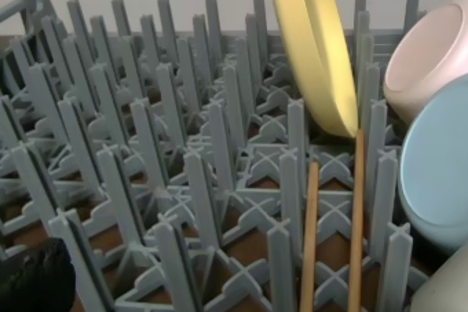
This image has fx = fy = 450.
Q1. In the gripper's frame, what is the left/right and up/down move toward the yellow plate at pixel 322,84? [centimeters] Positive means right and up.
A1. [+3, -4]

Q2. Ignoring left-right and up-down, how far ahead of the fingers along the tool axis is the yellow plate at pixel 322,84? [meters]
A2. 0.19

